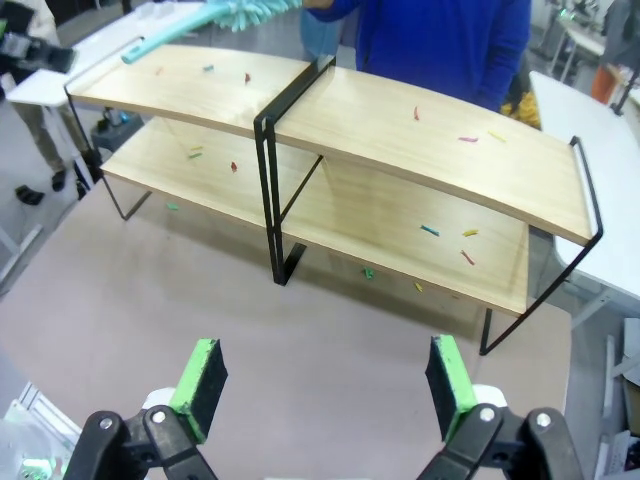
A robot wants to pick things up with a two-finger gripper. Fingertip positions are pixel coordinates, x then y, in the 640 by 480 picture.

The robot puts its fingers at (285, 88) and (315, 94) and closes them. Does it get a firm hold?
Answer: Yes

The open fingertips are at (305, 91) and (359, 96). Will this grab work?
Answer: No

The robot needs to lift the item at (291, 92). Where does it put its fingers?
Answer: [[283, 83], [313, 105]]

